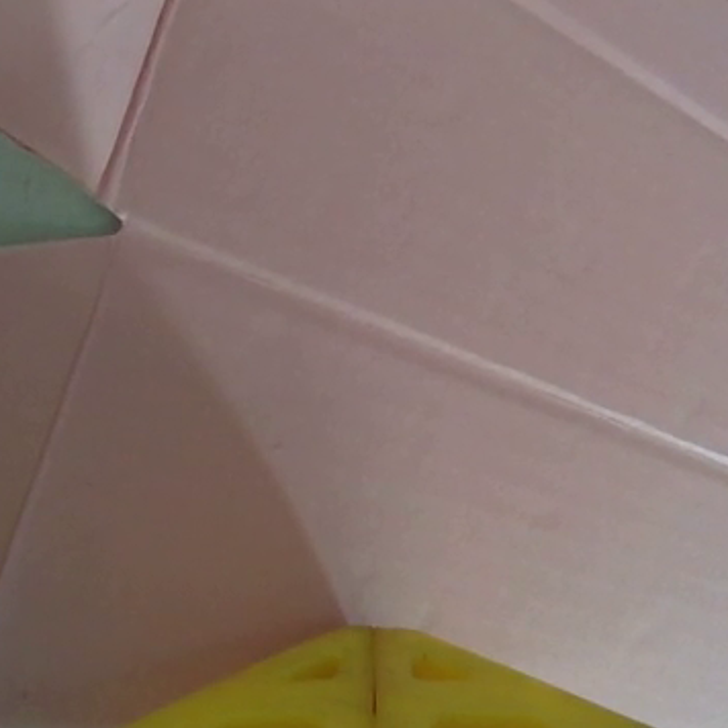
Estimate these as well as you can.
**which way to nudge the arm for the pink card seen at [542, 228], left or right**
Right.

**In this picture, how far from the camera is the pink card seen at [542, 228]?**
0.097 m.

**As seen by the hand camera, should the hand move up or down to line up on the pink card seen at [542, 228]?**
Up.

